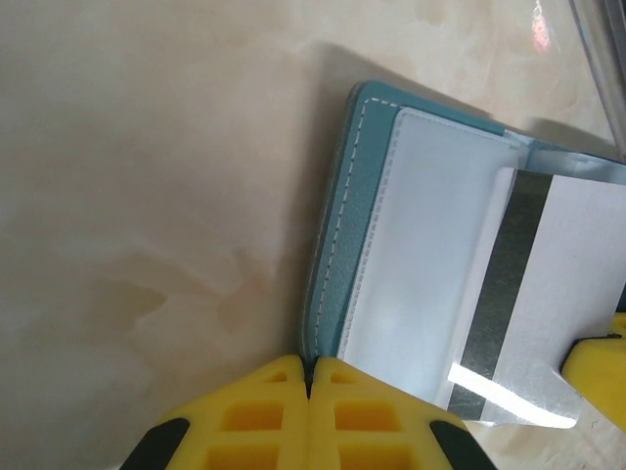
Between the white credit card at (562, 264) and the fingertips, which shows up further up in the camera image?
the white credit card at (562, 264)
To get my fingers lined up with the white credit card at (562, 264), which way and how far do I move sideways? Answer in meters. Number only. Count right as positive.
+0.081
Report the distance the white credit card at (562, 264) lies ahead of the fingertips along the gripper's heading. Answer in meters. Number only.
0.037
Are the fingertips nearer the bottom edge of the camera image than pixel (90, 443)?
no
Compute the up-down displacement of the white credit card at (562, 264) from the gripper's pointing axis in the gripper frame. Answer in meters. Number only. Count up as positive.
+0.011
